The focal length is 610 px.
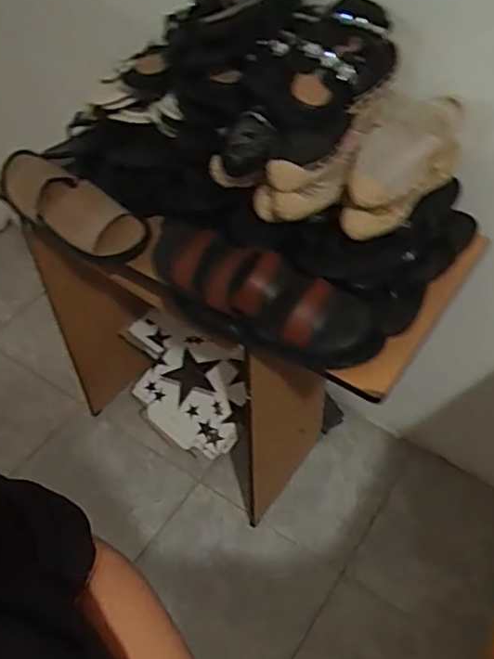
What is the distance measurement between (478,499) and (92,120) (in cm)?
131.1

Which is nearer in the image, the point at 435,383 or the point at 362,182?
the point at 362,182

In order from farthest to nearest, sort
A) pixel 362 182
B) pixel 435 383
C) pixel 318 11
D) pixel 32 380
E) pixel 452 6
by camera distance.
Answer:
pixel 32 380 → pixel 435 383 → pixel 452 6 → pixel 318 11 → pixel 362 182

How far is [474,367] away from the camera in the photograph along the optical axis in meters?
1.28

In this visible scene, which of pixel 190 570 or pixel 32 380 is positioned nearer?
pixel 190 570

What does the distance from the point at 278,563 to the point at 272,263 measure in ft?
2.94

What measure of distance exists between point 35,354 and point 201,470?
0.70 meters

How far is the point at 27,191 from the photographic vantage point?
1.08 metres

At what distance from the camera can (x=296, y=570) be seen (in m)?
1.42

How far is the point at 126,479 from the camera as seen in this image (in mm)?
1619

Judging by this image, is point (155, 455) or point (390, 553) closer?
point (390, 553)

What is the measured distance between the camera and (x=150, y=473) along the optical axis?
1.61m

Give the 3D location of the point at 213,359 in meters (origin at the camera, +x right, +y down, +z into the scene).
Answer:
(-0.083, 0.074, 1.495)

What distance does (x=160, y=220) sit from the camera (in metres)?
1.09

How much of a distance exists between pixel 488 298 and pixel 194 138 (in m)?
0.60

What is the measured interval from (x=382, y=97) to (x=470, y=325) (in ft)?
1.59

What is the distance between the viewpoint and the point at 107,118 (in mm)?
1132

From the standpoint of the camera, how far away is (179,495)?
5.116 ft

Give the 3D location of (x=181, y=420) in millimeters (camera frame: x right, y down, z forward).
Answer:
(-151, 211, 1414)

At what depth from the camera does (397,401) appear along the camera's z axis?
59.30 inches

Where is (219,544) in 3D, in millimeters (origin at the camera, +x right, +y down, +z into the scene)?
(-66, 520, 1480)

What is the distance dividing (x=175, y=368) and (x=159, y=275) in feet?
1.76

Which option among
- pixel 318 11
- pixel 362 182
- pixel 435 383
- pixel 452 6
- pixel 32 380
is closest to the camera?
pixel 362 182
